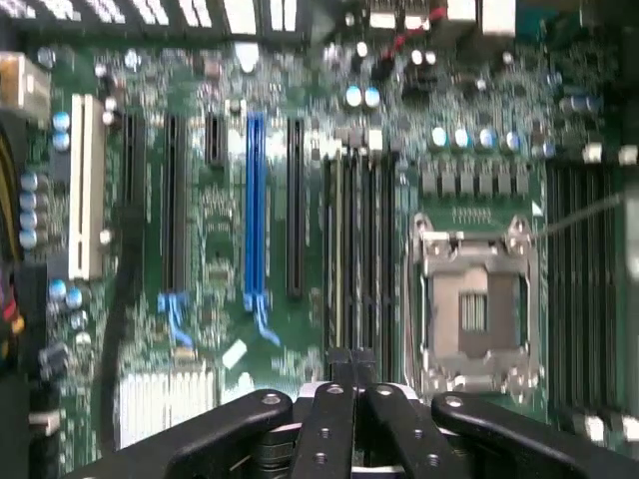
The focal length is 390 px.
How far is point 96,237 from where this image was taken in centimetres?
18.9

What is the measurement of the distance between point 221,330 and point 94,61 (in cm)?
15.3

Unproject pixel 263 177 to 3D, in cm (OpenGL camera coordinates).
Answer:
(-2.8, 3.5, -20.2)

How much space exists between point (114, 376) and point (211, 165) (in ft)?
0.38

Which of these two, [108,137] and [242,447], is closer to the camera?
[242,447]

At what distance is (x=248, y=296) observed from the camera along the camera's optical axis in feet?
0.63

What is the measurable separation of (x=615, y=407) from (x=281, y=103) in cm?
24.3

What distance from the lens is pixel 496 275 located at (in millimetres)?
211

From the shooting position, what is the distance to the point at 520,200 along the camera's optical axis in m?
0.22

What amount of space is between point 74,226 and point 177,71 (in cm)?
9.3

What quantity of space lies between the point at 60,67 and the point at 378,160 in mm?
169

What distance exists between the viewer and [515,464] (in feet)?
0.28

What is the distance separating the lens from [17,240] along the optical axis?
18.8 cm

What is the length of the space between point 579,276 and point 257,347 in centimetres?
18.1

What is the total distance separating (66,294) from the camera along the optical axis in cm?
18.9

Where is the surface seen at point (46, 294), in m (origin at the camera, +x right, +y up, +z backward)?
(-0.133, -0.025, -0.191)

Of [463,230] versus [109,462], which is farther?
[463,230]

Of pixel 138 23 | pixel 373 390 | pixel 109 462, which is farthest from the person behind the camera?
pixel 138 23

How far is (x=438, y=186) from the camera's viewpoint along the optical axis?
0.21 m

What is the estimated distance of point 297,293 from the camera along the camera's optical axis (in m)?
0.20

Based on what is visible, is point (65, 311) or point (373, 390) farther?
point (65, 311)

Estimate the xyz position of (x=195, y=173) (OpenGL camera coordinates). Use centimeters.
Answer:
(-6.3, 3.7, -20.2)

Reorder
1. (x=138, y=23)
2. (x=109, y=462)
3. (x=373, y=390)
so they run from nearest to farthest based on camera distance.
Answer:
(x=109, y=462)
(x=373, y=390)
(x=138, y=23)
